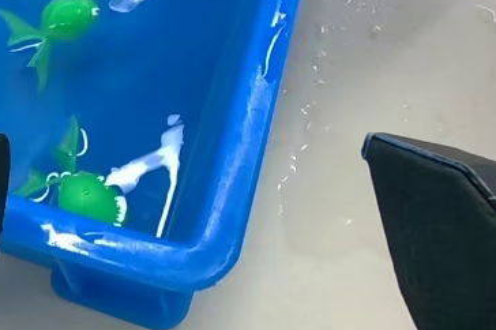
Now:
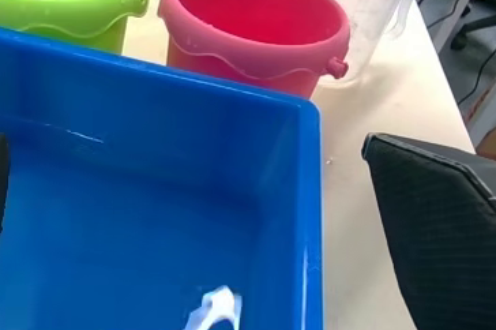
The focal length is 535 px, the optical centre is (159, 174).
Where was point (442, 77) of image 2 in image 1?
out of view
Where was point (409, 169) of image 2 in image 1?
on the gripper
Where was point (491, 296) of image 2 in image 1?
on the gripper
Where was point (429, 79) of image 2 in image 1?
out of view
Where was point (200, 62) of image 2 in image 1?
out of view
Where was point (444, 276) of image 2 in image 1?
on the gripper
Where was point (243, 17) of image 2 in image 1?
out of view
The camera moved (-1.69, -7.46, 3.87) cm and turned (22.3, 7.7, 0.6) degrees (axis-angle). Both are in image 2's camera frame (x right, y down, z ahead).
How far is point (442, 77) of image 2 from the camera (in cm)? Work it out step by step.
Same point in image 1: out of view, so can't triangulate
Depth by eye ~ 48.4 cm
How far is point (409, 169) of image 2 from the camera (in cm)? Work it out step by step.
Same point in image 1: it moves with the camera, so can't triangulate
Depth by eye ~ 8.6 cm
